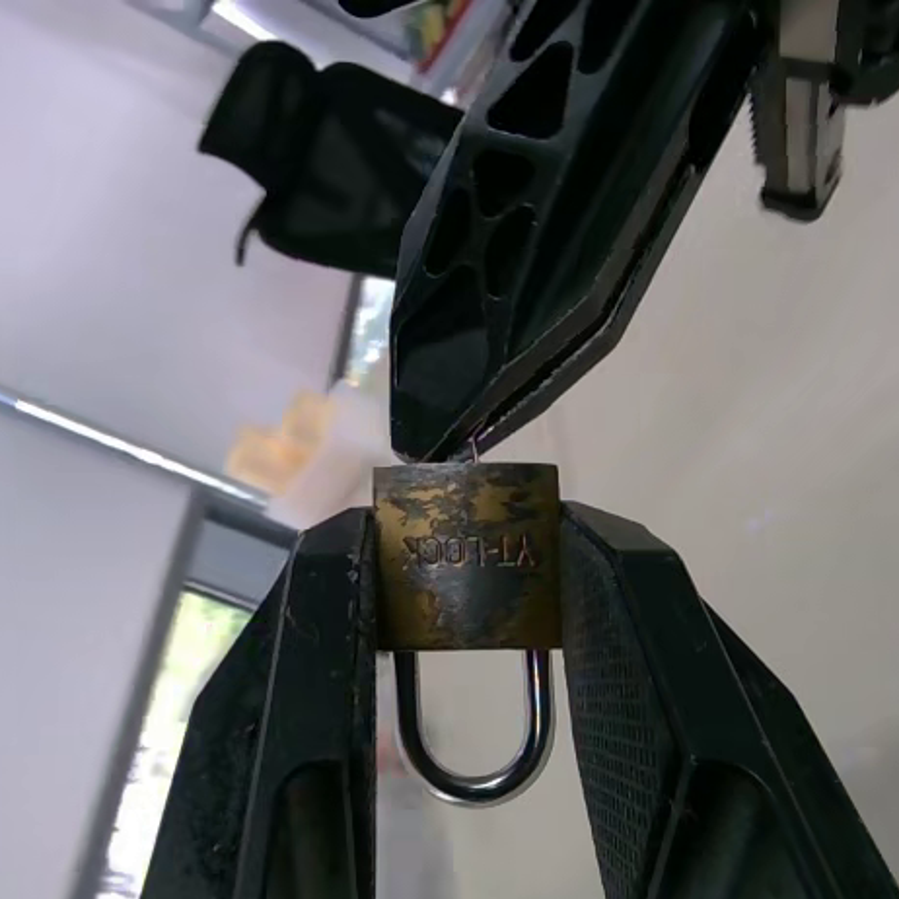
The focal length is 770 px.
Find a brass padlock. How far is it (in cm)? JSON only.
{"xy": [466, 530], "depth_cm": 9.8}
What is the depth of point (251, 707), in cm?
6.6
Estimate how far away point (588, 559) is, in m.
0.084
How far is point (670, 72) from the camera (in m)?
0.088
